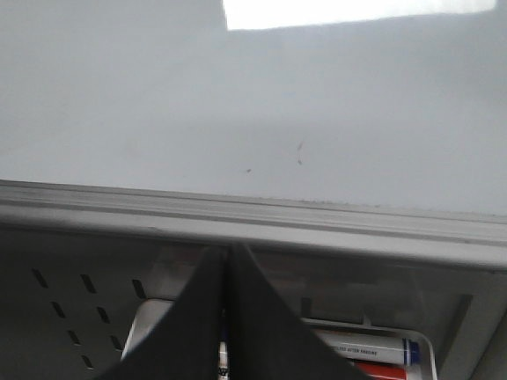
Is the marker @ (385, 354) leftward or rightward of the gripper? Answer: right
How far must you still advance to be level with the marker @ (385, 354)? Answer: 9.6 cm
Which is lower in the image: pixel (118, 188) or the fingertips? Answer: the fingertips
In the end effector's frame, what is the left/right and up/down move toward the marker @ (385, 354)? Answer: right: 9.1 cm, down: 12.2 cm
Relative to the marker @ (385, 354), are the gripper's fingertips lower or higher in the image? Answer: higher
